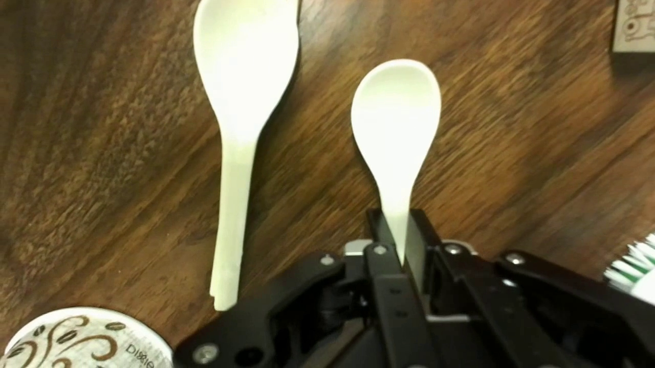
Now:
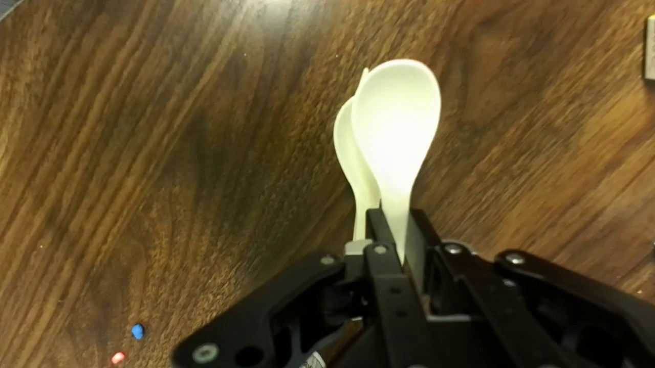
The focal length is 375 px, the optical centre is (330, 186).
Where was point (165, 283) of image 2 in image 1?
out of view
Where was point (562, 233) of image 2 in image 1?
[493, 240]
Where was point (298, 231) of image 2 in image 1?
[157, 178]
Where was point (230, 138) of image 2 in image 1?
[72, 29]
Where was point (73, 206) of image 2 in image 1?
out of view
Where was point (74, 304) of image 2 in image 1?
out of view
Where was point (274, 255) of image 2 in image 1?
[123, 205]
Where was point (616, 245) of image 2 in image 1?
hidden
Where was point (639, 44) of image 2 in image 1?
[611, 6]
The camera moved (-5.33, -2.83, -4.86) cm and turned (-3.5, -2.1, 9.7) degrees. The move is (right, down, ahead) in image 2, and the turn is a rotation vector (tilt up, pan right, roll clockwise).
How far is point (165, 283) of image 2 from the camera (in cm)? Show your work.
Same point in image 1: out of view, so can't triangulate
Estimated depth ≈ 22.9 cm
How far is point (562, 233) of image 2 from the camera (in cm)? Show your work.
Same point in image 1: (493, 240)
Lens distortion: small
Corrected for the turn = (493, 240) rotated by (3.5, 2.1, -9.7) degrees = (514, 188)
Disparity in x = 514 − 562 = -48 px
Pixels from centre = 514 − 330 = 184 px
Depth = (focal length × move right − pixels from centre × move ahead) ÷ disparity = (375 × (-5.33) − 184 × (-4.86)) ÷ (-48) = (-1998.75 − (-894.24)) ÷ (-48) = -1104.51 ÷ (-48) = 23.0 cm
